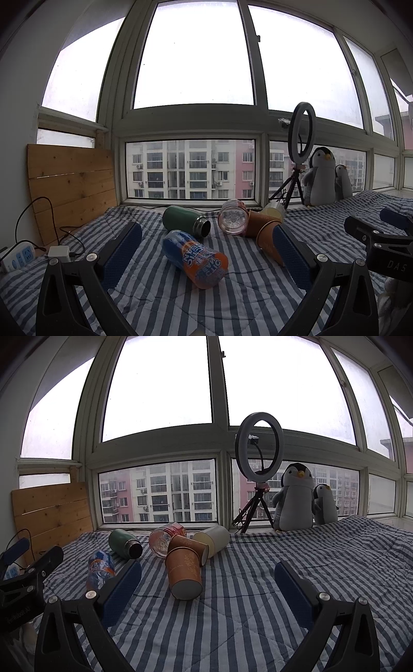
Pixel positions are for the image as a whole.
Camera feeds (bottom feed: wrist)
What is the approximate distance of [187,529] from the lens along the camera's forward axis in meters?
0.70

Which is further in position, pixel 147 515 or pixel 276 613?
pixel 147 515

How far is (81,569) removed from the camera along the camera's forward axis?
31.2cm

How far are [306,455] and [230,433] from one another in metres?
0.37

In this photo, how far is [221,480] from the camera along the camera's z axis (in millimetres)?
657

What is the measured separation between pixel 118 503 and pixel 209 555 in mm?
609

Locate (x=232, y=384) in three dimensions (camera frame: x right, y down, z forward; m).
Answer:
(0.127, -0.642, 0.577)

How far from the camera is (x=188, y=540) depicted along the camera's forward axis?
380 mm

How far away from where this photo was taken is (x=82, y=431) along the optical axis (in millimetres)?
584

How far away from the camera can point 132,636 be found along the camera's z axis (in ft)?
0.52

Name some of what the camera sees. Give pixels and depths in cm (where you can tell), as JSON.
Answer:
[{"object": "tripod", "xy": [260, 457]}, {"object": "brown paper cup", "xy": [183, 575], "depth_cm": 24.4}, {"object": "cream cup", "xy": [212, 541], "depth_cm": 39.5}]

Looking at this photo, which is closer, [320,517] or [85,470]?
[320,517]

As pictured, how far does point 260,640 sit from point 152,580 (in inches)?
9.73

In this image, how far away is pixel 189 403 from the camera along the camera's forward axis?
59.9 cm

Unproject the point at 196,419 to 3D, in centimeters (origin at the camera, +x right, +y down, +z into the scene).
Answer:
(-4.6, -42.6, 61.5)

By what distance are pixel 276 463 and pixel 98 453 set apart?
83.7cm

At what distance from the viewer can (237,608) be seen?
226 millimetres

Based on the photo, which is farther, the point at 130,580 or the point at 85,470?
the point at 85,470
